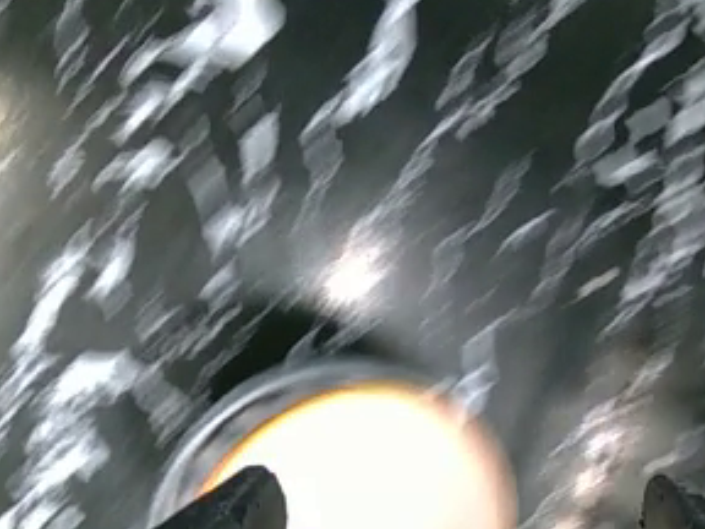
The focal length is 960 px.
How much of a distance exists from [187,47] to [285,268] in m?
0.08

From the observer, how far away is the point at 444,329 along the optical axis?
38.0 cm

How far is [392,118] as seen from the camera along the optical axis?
0.36 metres

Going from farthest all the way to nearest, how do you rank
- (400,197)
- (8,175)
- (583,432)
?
(583,432) → (400,197) → (8,175)

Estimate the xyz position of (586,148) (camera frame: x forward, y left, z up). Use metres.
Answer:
(0.380, -0.094, 0.046)

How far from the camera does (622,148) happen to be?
0.38 metres

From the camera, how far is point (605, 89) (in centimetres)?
37.8

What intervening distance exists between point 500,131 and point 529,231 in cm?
4.1

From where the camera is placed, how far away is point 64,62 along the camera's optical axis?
341 mm

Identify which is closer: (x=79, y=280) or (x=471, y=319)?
(x=79, y=280)

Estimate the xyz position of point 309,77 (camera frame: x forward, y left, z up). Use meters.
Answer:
(0.356, 0.014, 0.066)

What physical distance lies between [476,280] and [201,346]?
0.356 feet

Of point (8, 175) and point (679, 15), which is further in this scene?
point (679, 15)

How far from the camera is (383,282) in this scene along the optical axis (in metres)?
0.37

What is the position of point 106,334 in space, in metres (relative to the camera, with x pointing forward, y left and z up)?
(0.356, 0.087, -0.026)

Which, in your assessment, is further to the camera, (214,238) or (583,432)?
(583,432)

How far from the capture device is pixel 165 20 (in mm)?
345

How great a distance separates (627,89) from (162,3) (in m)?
0.18

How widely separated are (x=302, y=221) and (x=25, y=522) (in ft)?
0.49

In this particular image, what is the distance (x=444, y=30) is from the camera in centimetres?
36.3

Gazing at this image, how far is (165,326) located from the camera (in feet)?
1.18

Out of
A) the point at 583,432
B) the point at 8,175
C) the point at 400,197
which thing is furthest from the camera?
the point at 583,432

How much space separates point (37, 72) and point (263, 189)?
82 millimetres
